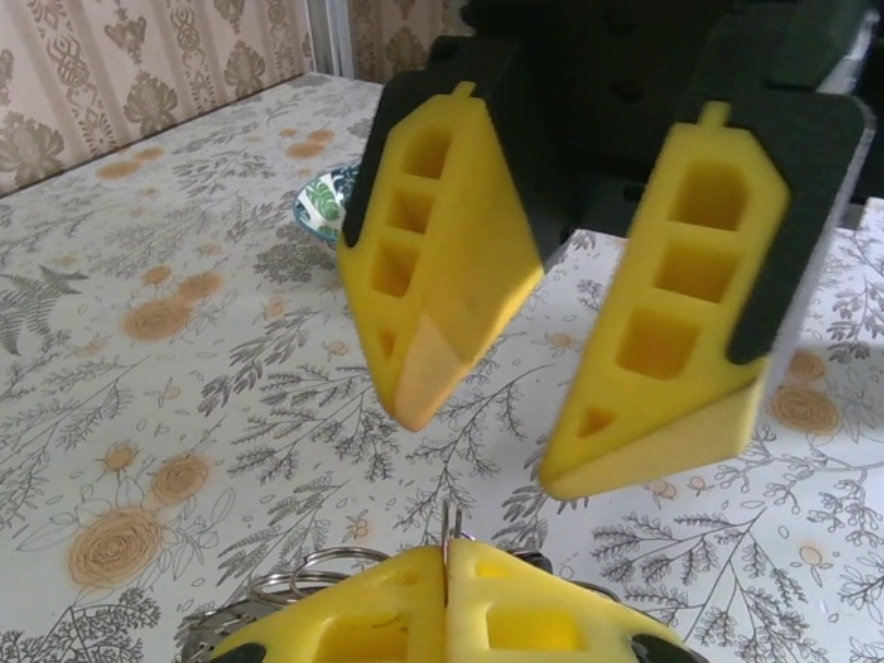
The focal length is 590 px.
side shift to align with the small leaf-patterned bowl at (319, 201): 9 cm left
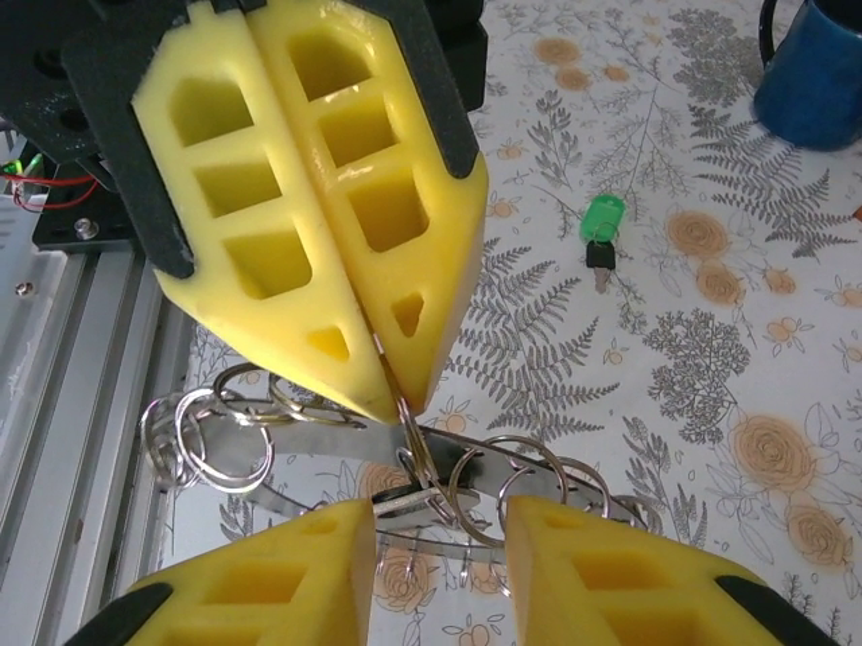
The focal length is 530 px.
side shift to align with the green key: 11 cm right
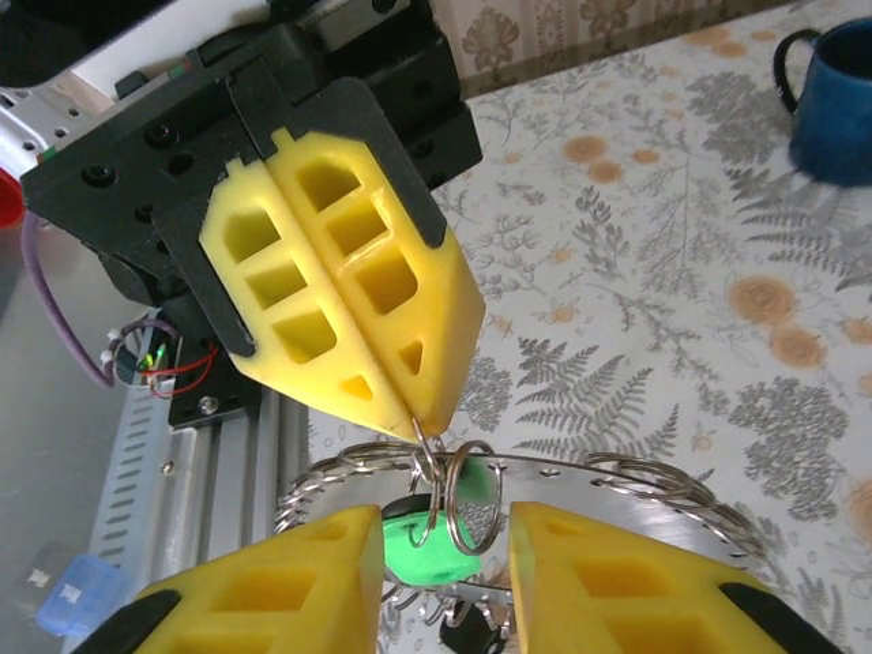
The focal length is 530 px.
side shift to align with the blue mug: 28 cm right
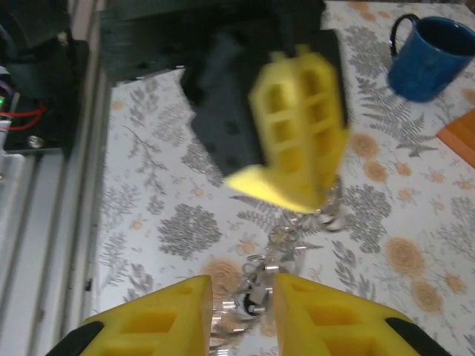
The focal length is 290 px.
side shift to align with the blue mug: 25 cm right
